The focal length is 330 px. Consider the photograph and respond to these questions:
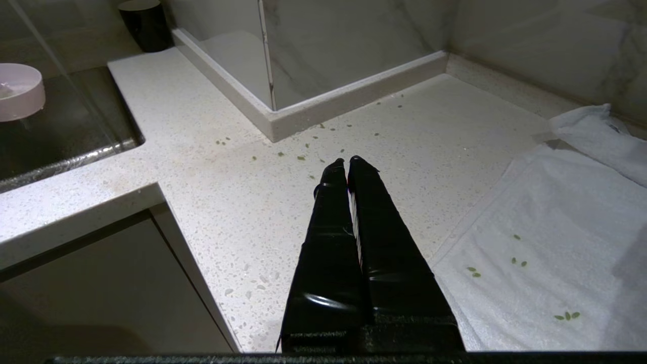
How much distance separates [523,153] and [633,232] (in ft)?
0.532

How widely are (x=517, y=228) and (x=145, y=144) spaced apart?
54.4 cm

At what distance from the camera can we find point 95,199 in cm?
43.2

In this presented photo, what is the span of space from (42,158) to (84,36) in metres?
0.310

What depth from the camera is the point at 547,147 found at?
0.485 meters

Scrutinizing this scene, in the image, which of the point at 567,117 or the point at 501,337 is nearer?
the point at 501,337

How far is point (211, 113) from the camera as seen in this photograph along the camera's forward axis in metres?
0.577

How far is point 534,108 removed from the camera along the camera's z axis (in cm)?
56.2

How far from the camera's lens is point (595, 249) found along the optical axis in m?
0.355

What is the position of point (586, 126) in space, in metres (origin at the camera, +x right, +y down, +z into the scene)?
(0.366, -0.080, 0.452)

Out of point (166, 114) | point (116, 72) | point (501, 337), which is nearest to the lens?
point (501, 337)

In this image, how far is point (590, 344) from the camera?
0.286m

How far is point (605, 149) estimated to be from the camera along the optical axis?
1.424ft

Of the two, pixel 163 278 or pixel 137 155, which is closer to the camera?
pixel 137 155

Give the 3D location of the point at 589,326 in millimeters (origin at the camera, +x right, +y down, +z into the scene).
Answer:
(243, 131, 297)

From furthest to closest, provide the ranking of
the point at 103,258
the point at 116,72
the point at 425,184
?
the point at 116,72 > the point at 103,258 > the point at 425,184

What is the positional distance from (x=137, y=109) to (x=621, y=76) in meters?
0.783

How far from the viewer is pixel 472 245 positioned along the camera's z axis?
0.367 m

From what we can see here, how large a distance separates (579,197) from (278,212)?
1.244 ft

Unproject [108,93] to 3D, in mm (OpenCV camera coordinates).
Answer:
(-517, -216, 774)

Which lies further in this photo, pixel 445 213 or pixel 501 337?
pixel 445 213

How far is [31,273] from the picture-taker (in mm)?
436

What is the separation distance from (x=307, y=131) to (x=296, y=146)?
0.043 metres
